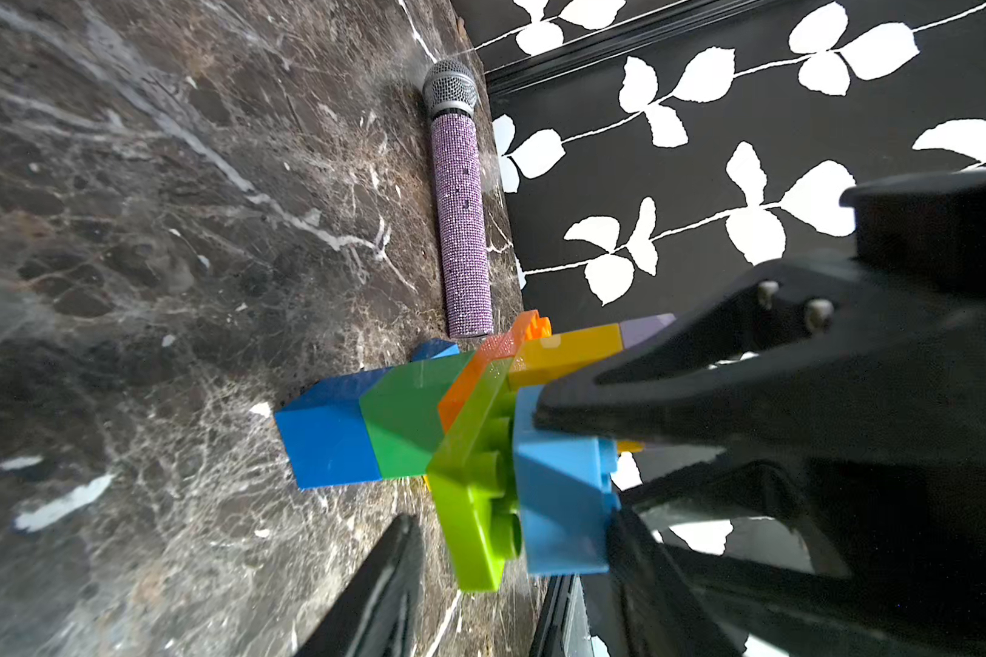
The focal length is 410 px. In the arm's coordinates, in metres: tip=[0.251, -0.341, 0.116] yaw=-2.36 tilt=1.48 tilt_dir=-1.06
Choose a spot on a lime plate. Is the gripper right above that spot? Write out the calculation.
Lime plate: pixel (473, 509)
Spot straight below the gripper: (508, 526)
Error right in the image ≈ -0.010 m
Error up in the image ≈ 0.001 m
Image right, in the arm's axes = (cos(yaw), sin(yaw)) = (cos(-2.36), sin(-2.36)) = (-0.710, -0.704)
Image up, in the arm's axes = (-sin(yaw), cos(yaw)) = (0.704, -0.710)
Move = error right · image right + error up · image up = -0.010 · (-0.710, -0.704) + 0.001 · (0.704, -0.710) = (0.008, 0.006) m
New position = tip + move = (0.251, -0.341) + (0.008, 0.006) = (0.259, -0.335) m
Length of the move = √(0.008² + 0.006²) = 0.010 m
Lined up (within 0.02 m)? 0.010 < 0.02, so yes
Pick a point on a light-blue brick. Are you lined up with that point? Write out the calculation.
Light-blue brick: pixel (561, 505)
Spot straight below the gripper: (508, 526)
Error right in the image ≈ -0.004 m
Error up in the image ≈ 0.002 m
Image right, in the arm's axes = (cos(yaw), sin(yaw)) = (cos(-2.36), sin(-2.36)) = (-0.710, -0.704)
Image up, in the arm's axes = (-sin(yaw), cos(yaw)) = (0.704, -0.710)
Move = error right · image right + error up · image up = -0.004 · (-0.710, -0.704) + 0.002 · (0.704, -0.710) = (0.004, 0.001) m
New position = tip + move = (0.251, -0.341) + (0.004, 0.001) = (0.255, -0.340) m
Length of the move = √(0.004² + 0.001²) = 0.004 m
Lined up (within 0.02 m)? 0.004 < 0.02, so yes
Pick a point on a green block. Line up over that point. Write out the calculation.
Green block: pixel (415, 429)
Spot straight below the gripper: (508, 526)
Error right in the image ≈ 0.020 m, ignoring height (the point only appears left of the landing spot because of the viewpoint)
Error up in the image ≈ 0.043 m
Image right, in the arm's axes = (cos(yaw), sin(yaw)) = (cos(-2.36), sin(-2.36)) = (-0.710, -0.704)
Image up, in the arm's axes = (-sin(yaw), cos(yaw)) = (0.704, -0.710)
Move = error right · image right + error up · image up = 0.020 · (-0.710, -0.704) + 0.043 · (0.704, -0.710) = (0.016, -0.045) m
New position = tip + move = (0.251, -0.341) + (0.016, -0.045) = (0.267, -0.386) m
Length of the move = √(0.016² + (-0.045)²) = 0.048 m
Lined up to begin with (within 0.02 m)? 0.048 ≥ 0.02, so no
